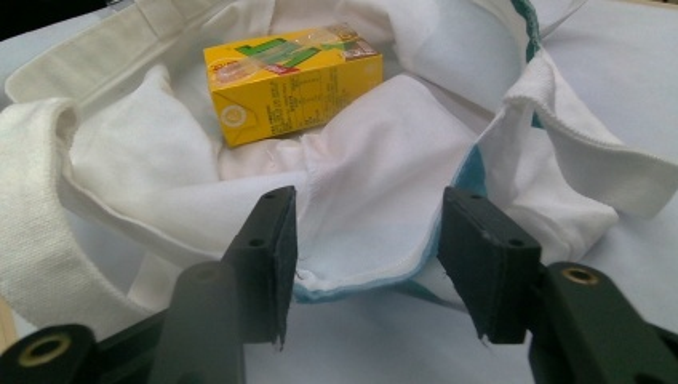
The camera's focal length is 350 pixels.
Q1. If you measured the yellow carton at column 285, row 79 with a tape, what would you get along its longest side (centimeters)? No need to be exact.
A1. Around 10 centimeters

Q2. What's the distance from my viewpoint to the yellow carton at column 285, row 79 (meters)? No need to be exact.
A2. Around 0.21 meters

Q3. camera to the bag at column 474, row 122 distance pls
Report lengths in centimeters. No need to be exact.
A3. Around 20 centimeters

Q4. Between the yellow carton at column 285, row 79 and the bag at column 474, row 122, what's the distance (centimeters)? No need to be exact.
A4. Around 11 centimeters

